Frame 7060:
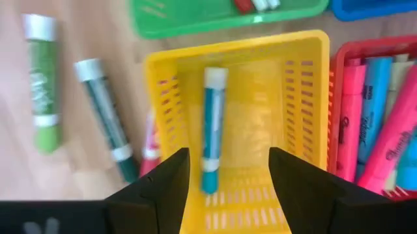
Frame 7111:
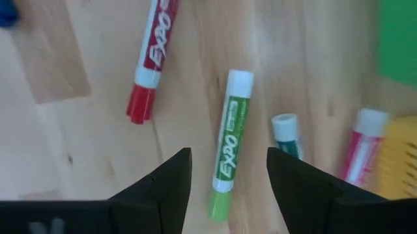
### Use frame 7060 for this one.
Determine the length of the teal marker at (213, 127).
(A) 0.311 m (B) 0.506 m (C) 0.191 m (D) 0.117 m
(D) 0.117 m

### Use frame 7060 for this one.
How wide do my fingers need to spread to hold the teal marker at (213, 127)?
0.015 m

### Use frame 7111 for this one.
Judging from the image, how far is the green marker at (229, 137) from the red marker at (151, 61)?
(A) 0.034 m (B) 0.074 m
(B) 0.074 m

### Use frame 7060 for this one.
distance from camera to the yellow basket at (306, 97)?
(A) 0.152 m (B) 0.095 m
(A) 0.152 m

